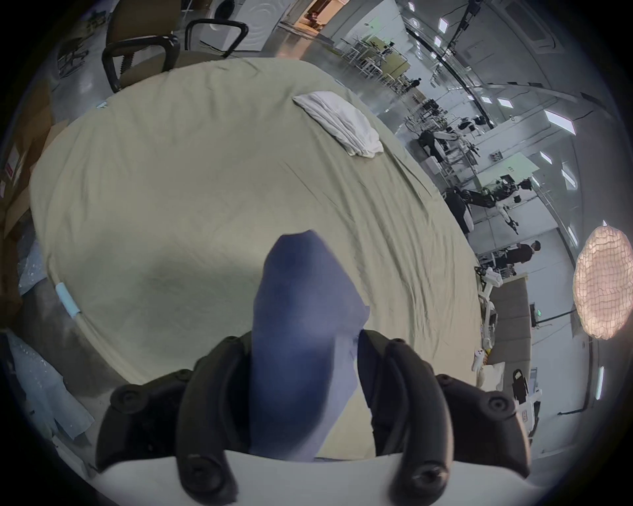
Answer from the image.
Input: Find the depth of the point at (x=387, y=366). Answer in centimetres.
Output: 7.2 cm or so.
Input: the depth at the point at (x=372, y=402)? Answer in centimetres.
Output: About 7.6 cm from the camera.
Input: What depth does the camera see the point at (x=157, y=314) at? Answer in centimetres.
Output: The point at (x=157, y=314) sits about 13.9 cm away.
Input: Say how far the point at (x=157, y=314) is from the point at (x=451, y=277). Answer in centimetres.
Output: Around 80.4 cm.
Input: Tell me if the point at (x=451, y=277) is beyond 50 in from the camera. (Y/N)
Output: N
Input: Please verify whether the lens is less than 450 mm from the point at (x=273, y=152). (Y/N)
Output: Y
